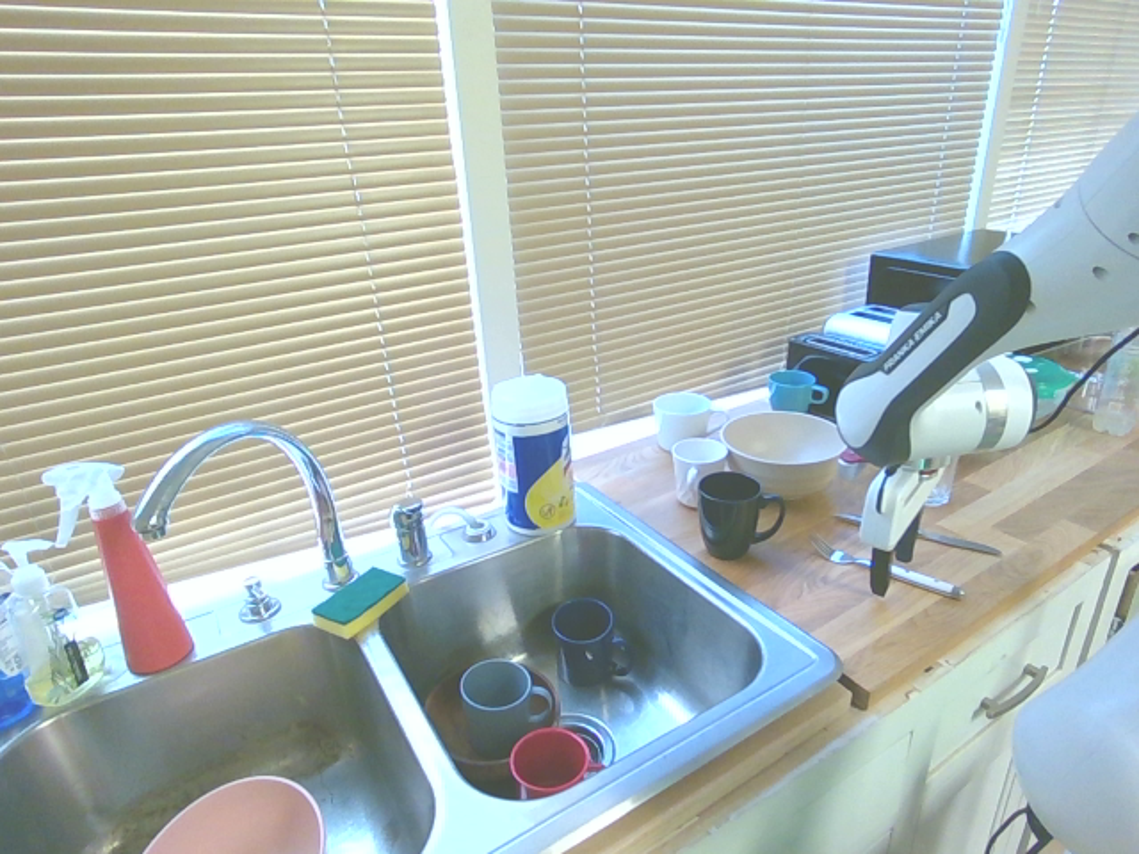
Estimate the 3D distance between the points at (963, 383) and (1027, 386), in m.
0.059
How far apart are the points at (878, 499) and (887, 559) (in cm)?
11.1
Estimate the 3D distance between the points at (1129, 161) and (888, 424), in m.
0.266
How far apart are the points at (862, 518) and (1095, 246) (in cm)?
38.0
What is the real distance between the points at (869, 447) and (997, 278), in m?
0.198
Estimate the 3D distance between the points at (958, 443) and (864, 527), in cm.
15.5
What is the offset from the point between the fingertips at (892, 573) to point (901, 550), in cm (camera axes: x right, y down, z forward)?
2.2, -2.5, 2.3
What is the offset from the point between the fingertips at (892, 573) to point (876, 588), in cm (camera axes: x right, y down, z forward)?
-3.5, 1.0, -3.5
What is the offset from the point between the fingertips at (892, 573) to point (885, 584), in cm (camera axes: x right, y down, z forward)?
-3.0, 0.3, -4.7
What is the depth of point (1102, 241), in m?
0.454
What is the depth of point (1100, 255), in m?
0.459
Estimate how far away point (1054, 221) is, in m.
0.488
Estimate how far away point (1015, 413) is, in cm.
64.3
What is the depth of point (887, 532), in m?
0.755
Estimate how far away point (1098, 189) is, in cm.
44.6
